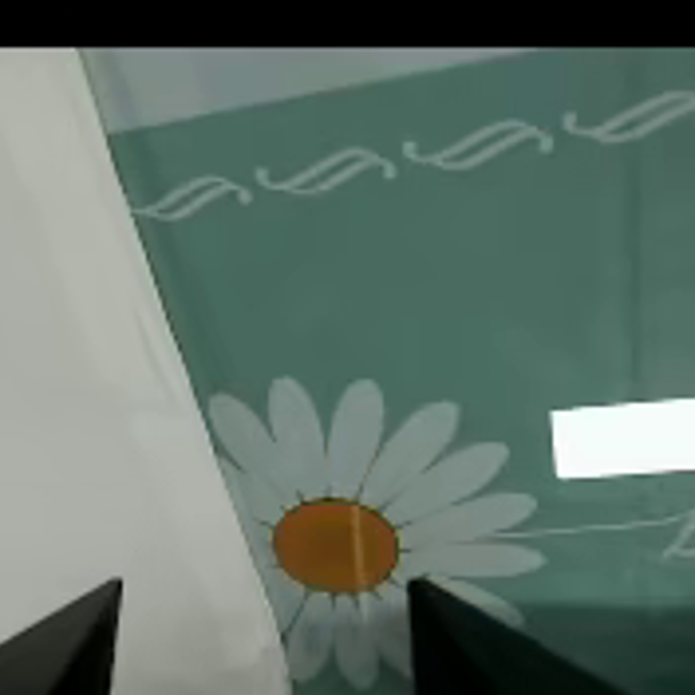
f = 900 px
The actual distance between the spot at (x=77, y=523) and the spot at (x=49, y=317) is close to 78 mm.
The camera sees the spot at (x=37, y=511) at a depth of 297 mm.
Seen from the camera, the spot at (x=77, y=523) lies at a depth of 299 mm.
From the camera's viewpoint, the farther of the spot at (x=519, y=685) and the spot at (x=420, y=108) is the spot at (x=420, y=108).
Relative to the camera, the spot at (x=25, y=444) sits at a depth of 285 mm.
